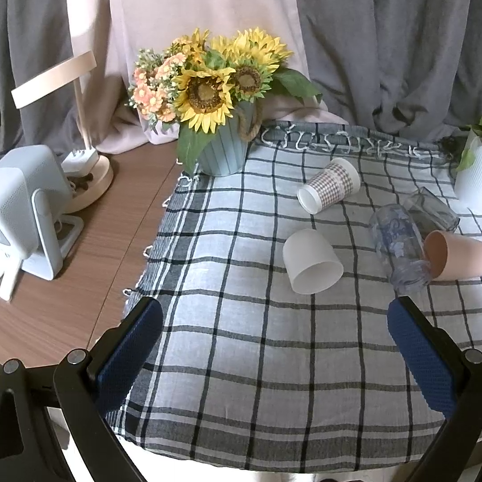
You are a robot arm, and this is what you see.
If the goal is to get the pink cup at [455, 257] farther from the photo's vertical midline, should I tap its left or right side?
left
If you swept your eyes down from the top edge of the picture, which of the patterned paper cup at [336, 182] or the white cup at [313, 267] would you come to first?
the patterned paper cup
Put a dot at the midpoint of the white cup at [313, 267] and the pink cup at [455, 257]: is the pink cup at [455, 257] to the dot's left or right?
right
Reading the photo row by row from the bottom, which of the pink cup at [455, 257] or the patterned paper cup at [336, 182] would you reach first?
the pink cup
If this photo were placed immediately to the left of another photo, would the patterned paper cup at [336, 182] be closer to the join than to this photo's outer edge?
yes
